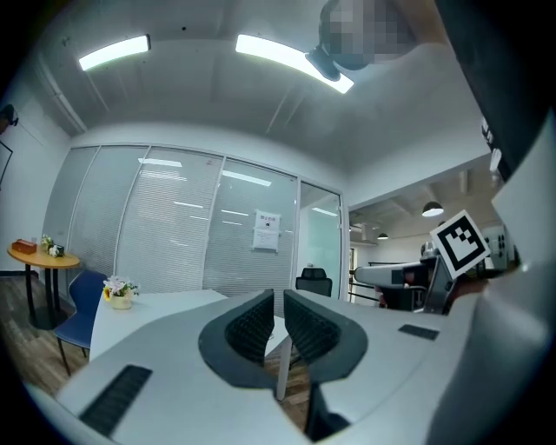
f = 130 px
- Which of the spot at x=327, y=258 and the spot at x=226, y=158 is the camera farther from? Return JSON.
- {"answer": "spot at x=327, y=258"}
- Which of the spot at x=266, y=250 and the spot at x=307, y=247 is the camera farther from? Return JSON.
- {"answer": "spot at x=307, y=247"}
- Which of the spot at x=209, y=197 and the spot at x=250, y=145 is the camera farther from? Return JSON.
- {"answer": "spot at x=250, y=145"}
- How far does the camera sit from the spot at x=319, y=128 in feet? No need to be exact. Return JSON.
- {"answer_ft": 8}
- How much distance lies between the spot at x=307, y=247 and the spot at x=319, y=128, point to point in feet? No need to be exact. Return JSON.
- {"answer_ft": 9}
